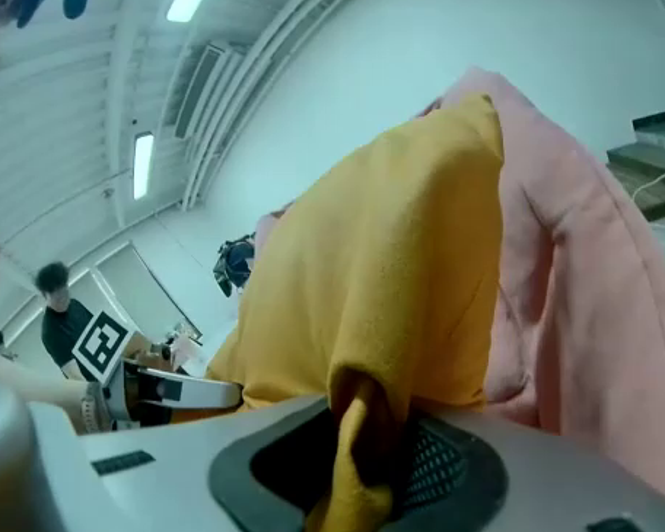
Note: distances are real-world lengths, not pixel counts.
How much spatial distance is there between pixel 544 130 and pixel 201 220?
4926 mm

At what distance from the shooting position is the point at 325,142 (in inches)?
91.01

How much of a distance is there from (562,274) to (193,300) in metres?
4.52

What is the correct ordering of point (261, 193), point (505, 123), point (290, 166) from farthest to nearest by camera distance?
1. point (261, 193)
2. point (290, 166)
3. point (505, 123)

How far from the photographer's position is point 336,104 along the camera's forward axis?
203.5 cm

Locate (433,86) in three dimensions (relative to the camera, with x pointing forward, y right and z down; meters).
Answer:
(1.492, 0.800, -1.568)

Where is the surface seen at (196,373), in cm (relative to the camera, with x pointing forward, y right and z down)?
(94.8, -69.2, 51.3)

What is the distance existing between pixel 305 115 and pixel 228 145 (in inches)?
56.78

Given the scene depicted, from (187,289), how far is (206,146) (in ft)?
7.90

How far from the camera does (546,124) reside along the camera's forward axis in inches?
6.23

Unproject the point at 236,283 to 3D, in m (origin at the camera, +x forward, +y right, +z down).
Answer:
(3.127, -1.391, 0.237)

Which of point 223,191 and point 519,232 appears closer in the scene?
point 519,232

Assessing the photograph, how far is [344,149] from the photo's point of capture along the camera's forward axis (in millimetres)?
2243

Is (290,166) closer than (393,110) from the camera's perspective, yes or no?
No

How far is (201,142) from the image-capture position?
2639mm

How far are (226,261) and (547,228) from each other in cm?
335.7

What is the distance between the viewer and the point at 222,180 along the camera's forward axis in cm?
356.9

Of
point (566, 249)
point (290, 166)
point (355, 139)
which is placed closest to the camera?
point (566, 249)

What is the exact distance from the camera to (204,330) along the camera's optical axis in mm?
3677

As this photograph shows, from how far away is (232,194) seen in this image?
11.833 feet

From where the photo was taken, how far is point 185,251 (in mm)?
3825

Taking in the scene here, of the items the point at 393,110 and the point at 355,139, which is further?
the point at 355,139

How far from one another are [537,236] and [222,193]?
4.37 metres
